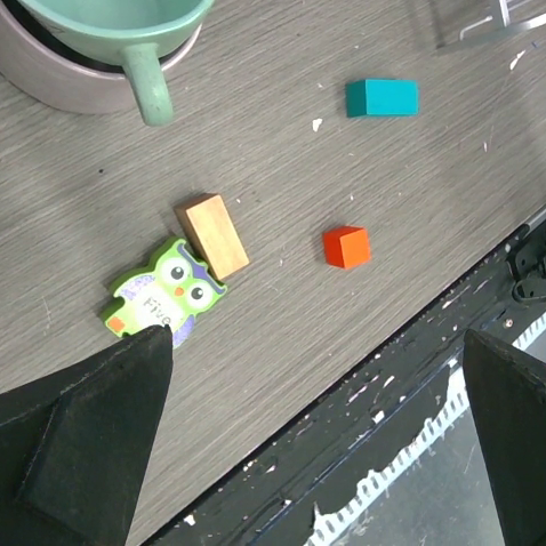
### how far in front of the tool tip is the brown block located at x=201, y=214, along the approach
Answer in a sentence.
The forward offset of the brown block located at x=201, y=214 from the gripper's fingertips along the tool axis is 0.142 m.

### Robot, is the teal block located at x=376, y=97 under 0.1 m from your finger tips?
No

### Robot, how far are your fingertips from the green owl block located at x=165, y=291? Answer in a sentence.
Measured from the fingertips, the green owl block located at x=165, y=291 is 0.184 m away.

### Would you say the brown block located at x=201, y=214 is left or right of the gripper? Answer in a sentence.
From the hand's current position, the brown block located at x=201, y=214 is to the left.

